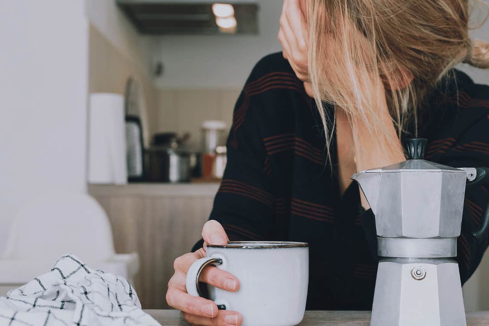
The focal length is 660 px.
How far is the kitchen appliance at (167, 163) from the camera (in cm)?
222.1
